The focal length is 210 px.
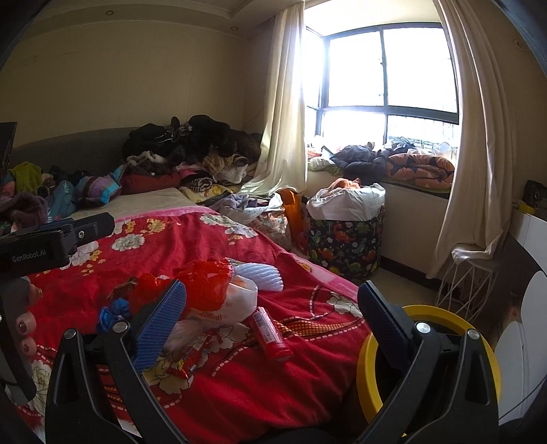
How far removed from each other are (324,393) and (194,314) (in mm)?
194

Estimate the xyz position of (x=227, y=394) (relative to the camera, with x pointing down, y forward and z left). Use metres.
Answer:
(0.180, 0.163, 0.047)

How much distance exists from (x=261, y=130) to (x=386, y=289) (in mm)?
1968

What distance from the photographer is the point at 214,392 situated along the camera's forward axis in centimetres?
16.0

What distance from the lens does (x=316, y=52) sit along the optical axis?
209.7 centimetres

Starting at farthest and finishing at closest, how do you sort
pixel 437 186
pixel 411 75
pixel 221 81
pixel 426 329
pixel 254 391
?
1. pixel 221 81
2. pixel 411 75
3. pixel 437 186
4. pixel 254 391
5. pixel 426 329

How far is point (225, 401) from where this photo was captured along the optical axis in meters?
0.153

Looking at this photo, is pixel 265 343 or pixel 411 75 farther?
pixel 411 75

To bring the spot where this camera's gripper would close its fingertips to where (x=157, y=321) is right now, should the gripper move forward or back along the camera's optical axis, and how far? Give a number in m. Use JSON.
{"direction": "back", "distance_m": 0.051}

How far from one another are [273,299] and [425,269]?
1347 mm

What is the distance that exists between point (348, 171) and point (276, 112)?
2.748ft

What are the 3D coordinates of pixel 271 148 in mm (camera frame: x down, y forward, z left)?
(-672, 1766, -1)

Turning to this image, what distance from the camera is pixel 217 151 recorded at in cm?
168.4

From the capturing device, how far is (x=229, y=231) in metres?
0.622

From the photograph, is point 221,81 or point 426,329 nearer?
point 426,329

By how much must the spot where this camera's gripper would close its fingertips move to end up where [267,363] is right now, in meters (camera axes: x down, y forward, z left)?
(0.134, 0.086, 0.007)

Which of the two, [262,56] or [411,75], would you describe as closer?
[411,75]

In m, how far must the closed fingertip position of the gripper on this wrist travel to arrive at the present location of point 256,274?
0.195

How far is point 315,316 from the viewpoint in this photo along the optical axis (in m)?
0.307

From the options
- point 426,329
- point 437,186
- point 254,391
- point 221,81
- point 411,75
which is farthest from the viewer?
point 221,81

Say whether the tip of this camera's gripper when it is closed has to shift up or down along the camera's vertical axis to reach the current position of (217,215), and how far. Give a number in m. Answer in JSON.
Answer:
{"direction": "up", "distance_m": 0.070}

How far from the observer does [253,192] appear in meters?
1.733

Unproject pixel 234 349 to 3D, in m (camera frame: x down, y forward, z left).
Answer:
(0.157, 0.226, 0.046)

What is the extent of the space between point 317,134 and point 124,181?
88.02 inches

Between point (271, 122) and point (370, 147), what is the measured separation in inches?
38.13

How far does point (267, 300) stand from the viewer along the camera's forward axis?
0.331 m

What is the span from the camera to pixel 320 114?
7.858 feet
